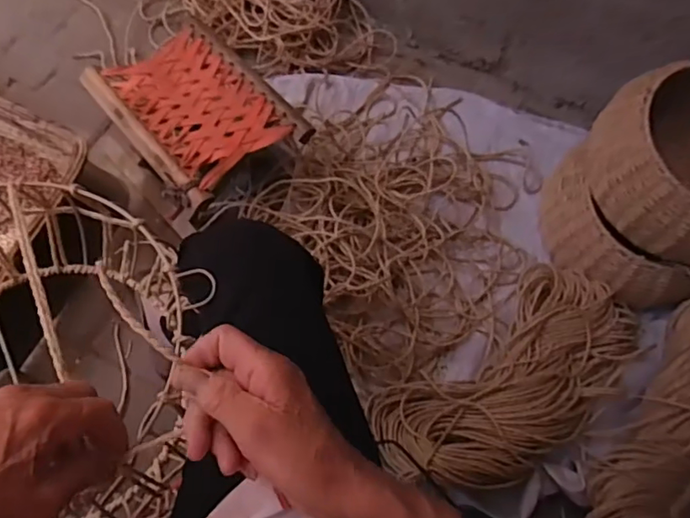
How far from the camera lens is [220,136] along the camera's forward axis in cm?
82.8

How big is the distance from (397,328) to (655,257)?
1.376 ft

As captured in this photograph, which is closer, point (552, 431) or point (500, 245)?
point (552, 431)

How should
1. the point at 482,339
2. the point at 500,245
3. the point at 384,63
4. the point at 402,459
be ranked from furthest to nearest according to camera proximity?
the point at 384,63 > the point at 500,245 > the point at 482,339 > the point at 402,459

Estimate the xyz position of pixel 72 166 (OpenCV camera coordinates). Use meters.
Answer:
(-0.404, -0.135, 0.806)

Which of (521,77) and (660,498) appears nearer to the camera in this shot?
(660,498)

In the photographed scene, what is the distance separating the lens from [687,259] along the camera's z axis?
915mm

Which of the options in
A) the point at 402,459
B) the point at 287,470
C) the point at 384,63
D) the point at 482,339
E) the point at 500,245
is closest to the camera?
the point at 287,470

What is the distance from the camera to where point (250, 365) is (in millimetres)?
303

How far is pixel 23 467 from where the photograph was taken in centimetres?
26.6

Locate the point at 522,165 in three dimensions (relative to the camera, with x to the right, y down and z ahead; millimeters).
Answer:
(336, -174, 1122)

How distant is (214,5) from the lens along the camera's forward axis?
113.9 cm

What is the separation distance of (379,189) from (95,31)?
0.65m

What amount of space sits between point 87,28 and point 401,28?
633 mm

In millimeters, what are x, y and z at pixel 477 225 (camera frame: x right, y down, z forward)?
(239, -57, 1059)

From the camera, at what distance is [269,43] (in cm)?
112.0

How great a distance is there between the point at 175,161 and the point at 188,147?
2.9 centimetres

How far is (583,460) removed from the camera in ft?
2.80

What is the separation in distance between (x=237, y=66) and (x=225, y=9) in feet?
1.06

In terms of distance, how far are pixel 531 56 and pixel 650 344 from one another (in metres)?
0.59

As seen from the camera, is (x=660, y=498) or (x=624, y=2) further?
(x=624, y=2)

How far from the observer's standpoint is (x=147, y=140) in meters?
0.80

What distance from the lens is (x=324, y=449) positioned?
288 mm
